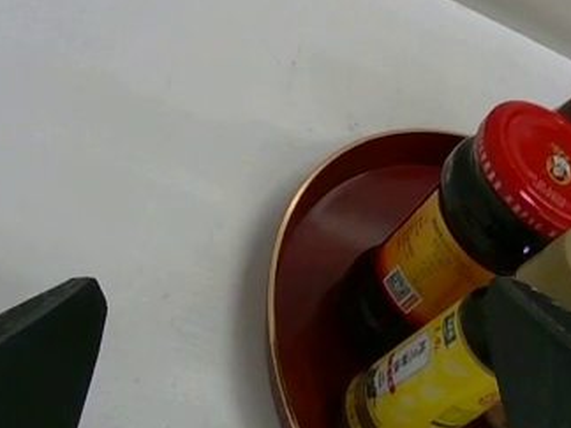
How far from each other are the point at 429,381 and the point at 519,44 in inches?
16.92

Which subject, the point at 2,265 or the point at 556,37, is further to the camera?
the point at 556,37

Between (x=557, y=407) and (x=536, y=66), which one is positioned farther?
(x=536, y=66)

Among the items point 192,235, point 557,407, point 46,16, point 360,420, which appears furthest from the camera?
point 46,16

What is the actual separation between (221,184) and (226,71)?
0.089 m

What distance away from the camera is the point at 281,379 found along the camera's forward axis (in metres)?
0.292

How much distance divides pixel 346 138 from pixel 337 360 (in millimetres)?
157

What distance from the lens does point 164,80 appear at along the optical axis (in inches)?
15.70

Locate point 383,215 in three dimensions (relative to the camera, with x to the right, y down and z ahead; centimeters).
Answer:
(5.8, 0.1, 40.1)

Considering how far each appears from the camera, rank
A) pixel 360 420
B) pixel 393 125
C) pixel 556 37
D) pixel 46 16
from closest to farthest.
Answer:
pixel 360 420, pixel 46 16, pixel 393 125, pixel 556 37

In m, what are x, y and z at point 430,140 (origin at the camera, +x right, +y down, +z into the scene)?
(0.091, -0.046, 0.427)

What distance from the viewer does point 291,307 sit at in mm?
339

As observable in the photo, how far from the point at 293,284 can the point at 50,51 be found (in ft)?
0.599

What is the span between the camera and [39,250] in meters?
0.308

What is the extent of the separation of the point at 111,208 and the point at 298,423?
0.135 metres

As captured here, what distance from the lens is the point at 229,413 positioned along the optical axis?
29.9 cm

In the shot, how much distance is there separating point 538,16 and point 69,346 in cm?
60.5

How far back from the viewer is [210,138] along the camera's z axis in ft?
1.270

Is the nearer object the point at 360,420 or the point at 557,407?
the point at 557,407

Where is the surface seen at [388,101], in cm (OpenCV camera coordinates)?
(7.1, -7.8, 47.2)

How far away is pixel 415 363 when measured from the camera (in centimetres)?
26.3

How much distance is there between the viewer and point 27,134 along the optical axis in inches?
13.41

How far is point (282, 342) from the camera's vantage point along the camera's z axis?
0.326 m
